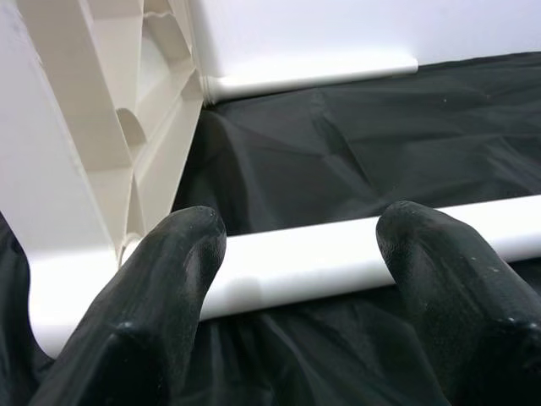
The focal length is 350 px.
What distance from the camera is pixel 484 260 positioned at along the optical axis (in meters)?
0.064

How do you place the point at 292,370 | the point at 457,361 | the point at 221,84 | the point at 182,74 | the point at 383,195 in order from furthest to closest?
the point at 221,84 > the point at 182,74 > the point at 383,195 > the point at 292,370 > the point at 457,361

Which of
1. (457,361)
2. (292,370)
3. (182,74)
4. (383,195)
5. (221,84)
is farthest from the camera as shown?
(221,84)

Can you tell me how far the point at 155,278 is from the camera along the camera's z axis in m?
0.063

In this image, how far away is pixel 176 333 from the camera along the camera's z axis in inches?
2.53

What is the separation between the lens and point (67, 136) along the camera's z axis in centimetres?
13.6

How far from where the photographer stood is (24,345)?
18.8 cm

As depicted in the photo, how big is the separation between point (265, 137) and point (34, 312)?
0.347 m

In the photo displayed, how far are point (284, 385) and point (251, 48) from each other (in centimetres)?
57.3

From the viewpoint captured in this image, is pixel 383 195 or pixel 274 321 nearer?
pixel 274 321

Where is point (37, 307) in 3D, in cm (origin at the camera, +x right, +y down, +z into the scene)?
(-10.5, 4.8, 15.2)

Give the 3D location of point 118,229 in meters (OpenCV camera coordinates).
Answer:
(-0.075, 0.015, 0.167)

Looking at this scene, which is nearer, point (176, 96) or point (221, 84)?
point (176, 96)

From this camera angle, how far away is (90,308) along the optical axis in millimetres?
61

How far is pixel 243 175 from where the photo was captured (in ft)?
1.189

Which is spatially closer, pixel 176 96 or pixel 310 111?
pixel 176 96

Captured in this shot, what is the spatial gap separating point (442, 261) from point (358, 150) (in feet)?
1.100

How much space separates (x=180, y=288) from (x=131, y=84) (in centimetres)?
18.7

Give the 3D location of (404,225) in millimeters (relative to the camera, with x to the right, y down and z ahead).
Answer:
(33, 6, 86)

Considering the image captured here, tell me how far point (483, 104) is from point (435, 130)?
5.47 inches

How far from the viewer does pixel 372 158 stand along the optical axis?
1.198ft

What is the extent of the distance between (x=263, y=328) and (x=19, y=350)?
13.4 cm

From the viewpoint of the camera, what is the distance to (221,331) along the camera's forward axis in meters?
0.187
